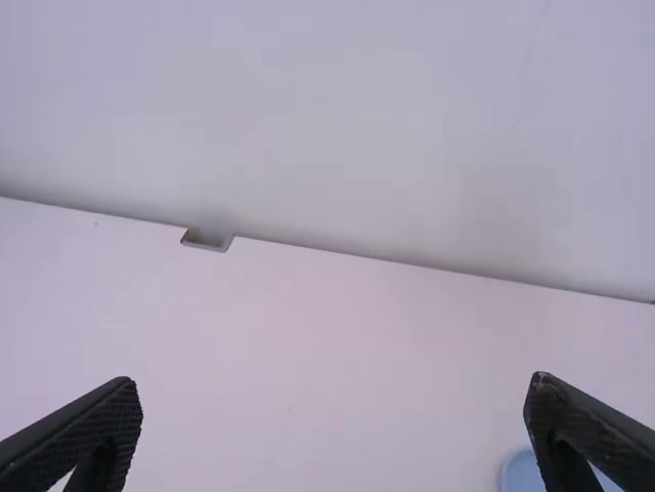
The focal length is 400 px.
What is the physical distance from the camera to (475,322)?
448 mm

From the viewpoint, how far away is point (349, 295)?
0.47 m

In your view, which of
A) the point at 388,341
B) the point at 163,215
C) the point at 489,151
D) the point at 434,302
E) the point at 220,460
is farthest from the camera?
the point at 163,215

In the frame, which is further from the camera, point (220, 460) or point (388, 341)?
point (388, 341)

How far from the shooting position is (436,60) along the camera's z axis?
1.148ft

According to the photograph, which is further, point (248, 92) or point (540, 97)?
point (248, 92)

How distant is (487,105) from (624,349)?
0.993ft

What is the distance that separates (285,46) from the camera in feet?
1.21

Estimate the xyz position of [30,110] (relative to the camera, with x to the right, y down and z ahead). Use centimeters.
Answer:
(-36.4, -17.1, 48.4)

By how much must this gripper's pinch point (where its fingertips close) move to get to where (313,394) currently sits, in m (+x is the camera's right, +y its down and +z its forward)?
(-0.015, 0.103, 0.291)

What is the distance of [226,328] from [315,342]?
0.320 ft

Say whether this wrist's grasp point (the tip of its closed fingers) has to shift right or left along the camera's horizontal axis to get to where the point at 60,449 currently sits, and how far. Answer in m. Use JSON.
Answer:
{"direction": "left", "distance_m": 0.047}

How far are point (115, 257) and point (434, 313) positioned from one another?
1.292ft

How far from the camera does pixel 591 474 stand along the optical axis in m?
0.08

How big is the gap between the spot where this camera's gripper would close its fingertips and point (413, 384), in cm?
32.6

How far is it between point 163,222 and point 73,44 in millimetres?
242

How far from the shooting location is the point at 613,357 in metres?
0.42

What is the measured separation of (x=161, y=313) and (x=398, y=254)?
0.30 meters

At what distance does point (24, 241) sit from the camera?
51.2cm

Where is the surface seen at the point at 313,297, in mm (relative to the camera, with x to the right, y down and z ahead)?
(-17, 54, 466)

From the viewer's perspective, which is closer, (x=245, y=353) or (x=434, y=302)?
(x=245, y=353)

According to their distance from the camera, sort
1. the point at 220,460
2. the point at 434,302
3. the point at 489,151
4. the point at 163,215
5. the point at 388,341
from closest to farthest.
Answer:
the point at 220,460
the point at 489,151
the point at 388,341
the point at 434,302
the point at 163,215

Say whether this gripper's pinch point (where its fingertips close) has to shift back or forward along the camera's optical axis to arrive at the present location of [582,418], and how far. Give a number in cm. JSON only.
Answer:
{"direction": "back", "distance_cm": 2.2}

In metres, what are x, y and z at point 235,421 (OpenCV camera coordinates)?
(-0.085, 0.156, 0.365)

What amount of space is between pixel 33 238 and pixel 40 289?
0.315 ft

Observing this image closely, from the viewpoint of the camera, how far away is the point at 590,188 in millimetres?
404

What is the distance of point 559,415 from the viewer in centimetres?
8.0
